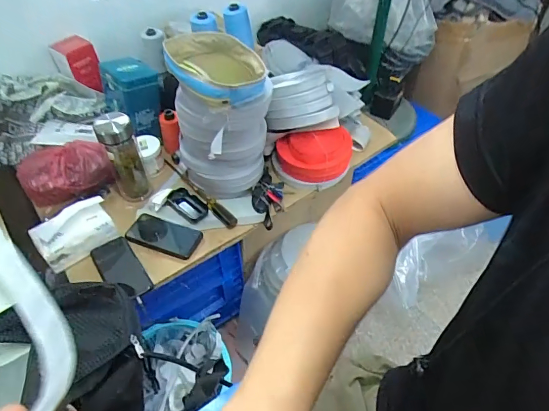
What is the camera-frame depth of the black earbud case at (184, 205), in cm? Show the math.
Edges: (170, 192), (204, 217)
Actual size parallel to the image plane ≈ 10.1 cm
Size in the image = √((204 − 170)² + (217 − 192)²) = 42 px
Focal length ≈ 380 px
Distance from the camera = focal length × actual size / size in the image = 380 × 10.1 / 42 = 91.4 cm
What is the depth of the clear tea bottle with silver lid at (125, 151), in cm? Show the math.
Edges: (108, 112), (140, 200)
Actual size parallel to the image plane ≈ 21.7 cm
Size in the image = √((140 − 108)² + (200 − 112)²) = 94 px
Distance from the camera = focal length × actual size / size in the image = 380 × 21.7 / 94 = 87.7 cm
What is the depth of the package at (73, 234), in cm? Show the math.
Edges: (40, 254), (107, 213)
Actual size parallel to the image plane ≈ 16.7 cm
Size in the image = √((107 − 40)² + (254 − 213)²) = 79 px
Distance from the camera = focal length × actual size / size in the image = 380 × 16.7 / 79 = 80.3 cm
